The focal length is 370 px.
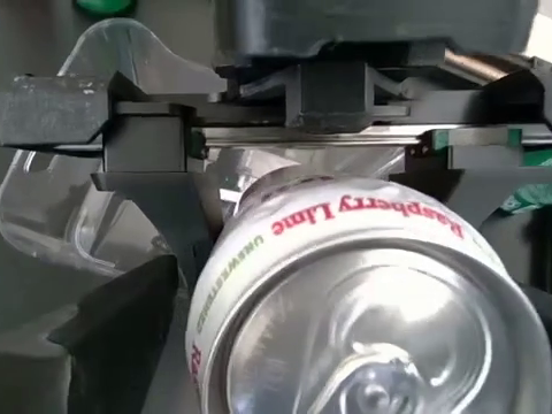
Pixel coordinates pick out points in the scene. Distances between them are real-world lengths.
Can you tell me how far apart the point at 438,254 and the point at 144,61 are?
378 millimetres

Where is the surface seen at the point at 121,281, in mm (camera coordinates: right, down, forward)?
(-36, 17, 84)

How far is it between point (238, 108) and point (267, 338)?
64mm

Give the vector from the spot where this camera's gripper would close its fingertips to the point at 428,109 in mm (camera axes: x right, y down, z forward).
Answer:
(39, -48, 5)

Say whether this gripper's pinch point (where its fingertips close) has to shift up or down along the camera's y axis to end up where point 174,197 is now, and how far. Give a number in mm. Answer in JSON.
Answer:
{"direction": "up", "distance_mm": 22}

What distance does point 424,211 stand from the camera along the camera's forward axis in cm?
7.3

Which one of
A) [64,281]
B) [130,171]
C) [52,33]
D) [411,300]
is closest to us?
[411,300]

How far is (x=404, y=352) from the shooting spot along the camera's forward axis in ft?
0.222

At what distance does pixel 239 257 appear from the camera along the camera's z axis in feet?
0.242

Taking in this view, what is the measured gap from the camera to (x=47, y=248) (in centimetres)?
30.3

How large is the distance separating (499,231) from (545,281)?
0.227 feet

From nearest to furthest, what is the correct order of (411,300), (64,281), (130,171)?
(411,300) → (130,171) → (64,281)

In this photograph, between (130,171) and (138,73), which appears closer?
(130,171)

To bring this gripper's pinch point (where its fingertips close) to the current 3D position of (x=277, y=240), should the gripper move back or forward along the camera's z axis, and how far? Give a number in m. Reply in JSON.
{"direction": "back", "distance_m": 0.038}

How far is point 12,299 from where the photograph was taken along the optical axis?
28.6 cm

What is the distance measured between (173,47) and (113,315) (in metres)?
0.373

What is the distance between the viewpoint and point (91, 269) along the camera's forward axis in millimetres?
306

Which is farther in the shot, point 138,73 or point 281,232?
point 138,73

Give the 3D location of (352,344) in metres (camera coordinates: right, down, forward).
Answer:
(0.014, 0.025, 0.068)

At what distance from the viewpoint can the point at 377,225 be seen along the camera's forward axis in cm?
6.7

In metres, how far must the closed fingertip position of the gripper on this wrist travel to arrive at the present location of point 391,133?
0.052

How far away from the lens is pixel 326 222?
0.070m

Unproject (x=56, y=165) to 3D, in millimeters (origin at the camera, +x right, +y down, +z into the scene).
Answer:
(-194, -37, 322)

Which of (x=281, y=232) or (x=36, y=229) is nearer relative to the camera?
(x=281, y=232)

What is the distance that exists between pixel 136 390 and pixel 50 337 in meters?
0.028

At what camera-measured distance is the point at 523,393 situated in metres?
0.071
